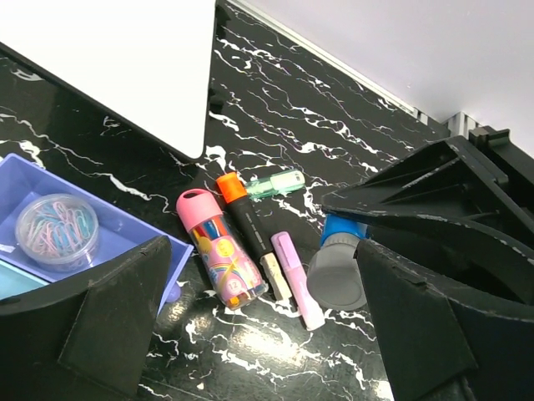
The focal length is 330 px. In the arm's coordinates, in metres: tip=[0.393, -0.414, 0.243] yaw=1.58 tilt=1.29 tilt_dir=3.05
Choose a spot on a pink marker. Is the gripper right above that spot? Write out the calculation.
Pink marker: at (312, 313)
Going straight down, the gripper lands at: (189, 299)
Offset right in the image: about 0.141 m
Offset up in the image: about -0.009 m
Image right, in the arm's axes = (cos(yaw), sin(yaw)) = (cos(1.58), sin(1.58)) = (-0.009, 1.000)
Image up, in the arm's axes = (-sin(yaw), cos(yaw)) = (-1.000, -0.009)
Move = offset right * image right + offset up * image up = 0.141 * (-0.009, 1.000) + (-0.009) * (-1.000, -0.009) = (0.008, 0.141) m
Goal = tip + move = (0.393, -0.414) + (0.008, 0.141) = (0.401, -0.273) m
Distance to move = sqrt(0.008^2 + 0.141^2) = 0.141 m
Lined up (within 0.02 m)? 0.141 >= 0.02, so no
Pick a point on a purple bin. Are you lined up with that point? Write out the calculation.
Purple bin: at (25, 181)
Going straight down, the gripper lands at: (189, 299)
Offset right in the image: about -0.161 m
Offset up in the image: about 0.086 m
Image right, in the arm's axes = (cos(yaw), sin(yaw)) = (cos(1.58), sin(1.58)) = (-0.009, 1.000)
Image up, in the arm's axes = (-sin(yaw), cos(yaw)) = (-1.000, -0.009)
Move = offset right * image right + offset up * image up = -0.161 * (-0.009, 1.000) + 0.086 * (-1.000, -0.009) = (-0.085, -0.162) m
Goal = tip + move = (0.393, -0.414) + (-0.085, -0.162) = (0.308, -0.576) m
Distance to move = sqrt((-0.085)^2 + (-0.162)^2) = 0.183 m
Lined up (within 0.02 m)? 0.183 >= 0.02, so no
